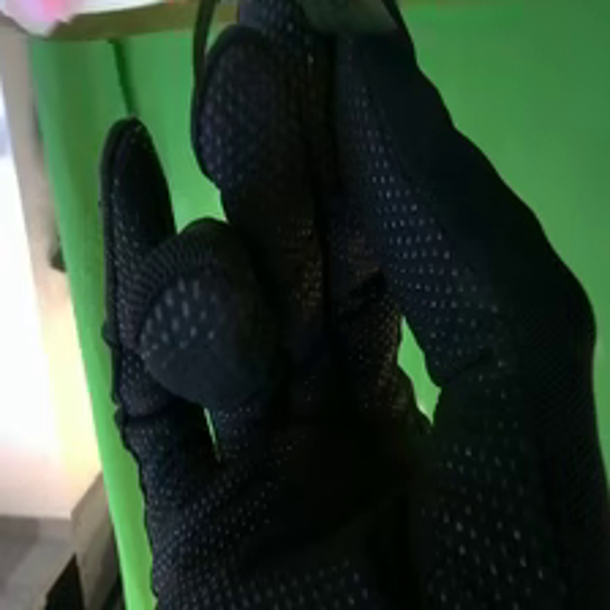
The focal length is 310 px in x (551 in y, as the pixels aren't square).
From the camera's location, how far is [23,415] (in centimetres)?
223.4

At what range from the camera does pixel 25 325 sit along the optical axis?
7.024ft

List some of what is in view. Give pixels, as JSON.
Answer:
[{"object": "pink flower", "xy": [44, 12]}]

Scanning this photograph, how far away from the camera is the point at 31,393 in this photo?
2212mm

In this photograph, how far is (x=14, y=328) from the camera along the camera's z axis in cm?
214.1
